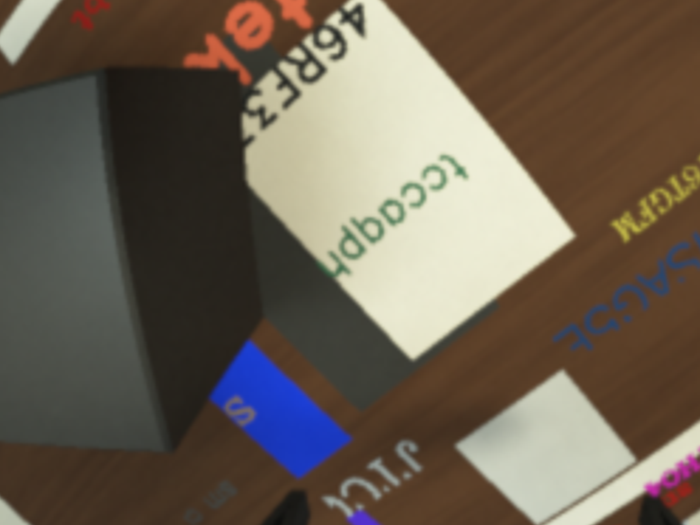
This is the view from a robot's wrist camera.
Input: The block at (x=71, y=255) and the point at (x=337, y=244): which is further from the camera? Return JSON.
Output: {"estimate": "point at (x=337, y=244)"}
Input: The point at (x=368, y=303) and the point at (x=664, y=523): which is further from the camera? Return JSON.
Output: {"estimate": "point at (x=368, y=303)"}
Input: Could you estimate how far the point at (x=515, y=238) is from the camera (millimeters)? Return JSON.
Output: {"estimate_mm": 119}
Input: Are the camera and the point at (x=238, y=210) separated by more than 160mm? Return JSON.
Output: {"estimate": false}
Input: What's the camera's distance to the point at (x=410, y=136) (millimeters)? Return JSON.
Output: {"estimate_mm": 116}
